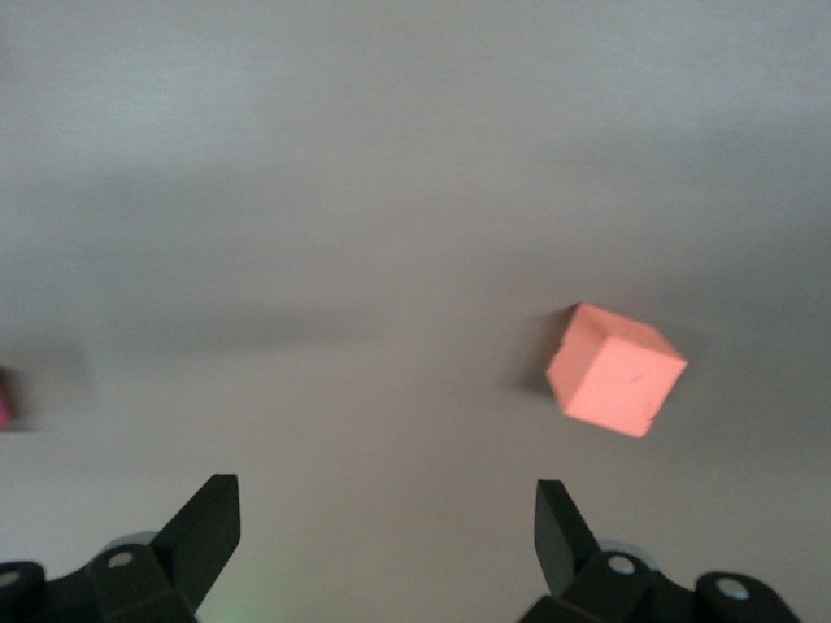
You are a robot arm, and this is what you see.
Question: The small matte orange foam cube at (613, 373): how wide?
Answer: 3.0 in.

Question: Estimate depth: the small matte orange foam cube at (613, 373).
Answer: 12.9 in.

